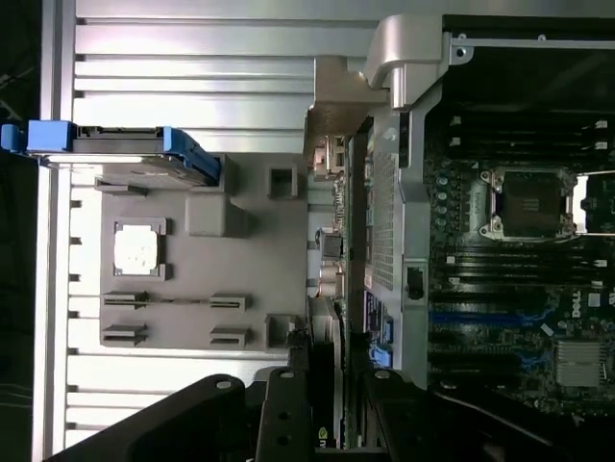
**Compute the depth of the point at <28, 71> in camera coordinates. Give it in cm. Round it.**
139 centimetres.

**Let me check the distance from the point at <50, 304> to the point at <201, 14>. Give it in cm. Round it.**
36 centimetres.

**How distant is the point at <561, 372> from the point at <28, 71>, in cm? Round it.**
180 centimetres.

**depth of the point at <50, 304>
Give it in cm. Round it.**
41 centimetres.

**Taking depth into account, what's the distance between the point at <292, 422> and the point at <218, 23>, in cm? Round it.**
43 centimetres.

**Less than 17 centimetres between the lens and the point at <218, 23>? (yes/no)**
No.

